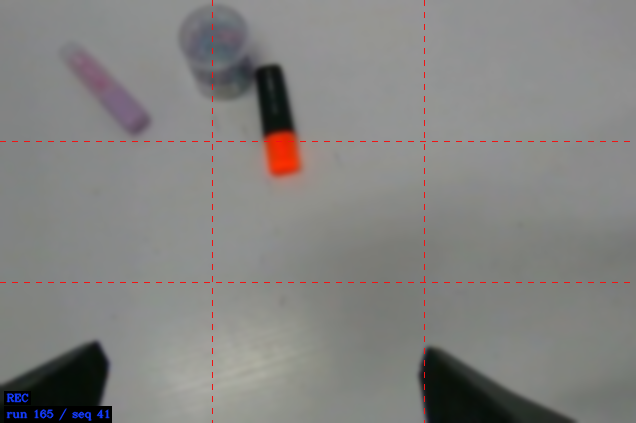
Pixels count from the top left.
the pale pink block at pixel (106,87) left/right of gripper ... left
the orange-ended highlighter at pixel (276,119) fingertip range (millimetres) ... 366
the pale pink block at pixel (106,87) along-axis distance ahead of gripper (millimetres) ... 376
